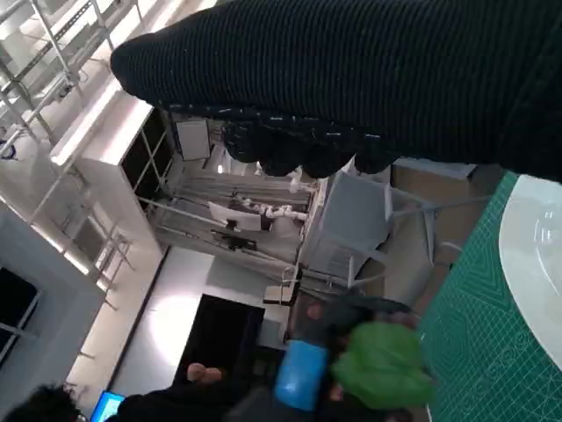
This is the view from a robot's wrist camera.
Query: Report the depth value at the spot at (x=384, y=335). Measure in m. No need to be exact.
Result: 0.20 m.
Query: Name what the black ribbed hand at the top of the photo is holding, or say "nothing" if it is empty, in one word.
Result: Nothing
Query: depth from camera for the spot located at (x=382, y=364)
Measure in m. No need to be exact.
Result: 0.19 m.
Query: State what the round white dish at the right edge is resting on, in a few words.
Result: On a green patterned surface
Query: Which object lies further away from the lens, the spot at (x=341, y=318) or the spot at (x=421, y=393)?
Result: The spot at (x=341, y=318).
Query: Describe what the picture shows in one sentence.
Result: A tilted view of an indoor workspace shows a black ribbed robotic or gloved hand at the top, a white plate on a green patterned surface at the right, and a blurry bright green object near a blue item at the bottom, with metal frames and equipment behind.
Query: Checking: how far is the spot at (x=388, y=352) from my camera right now (m)? No need to be exact.
Result: 0.19 m.
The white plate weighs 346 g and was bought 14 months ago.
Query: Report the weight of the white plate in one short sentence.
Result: The white plate weighs 346 g.
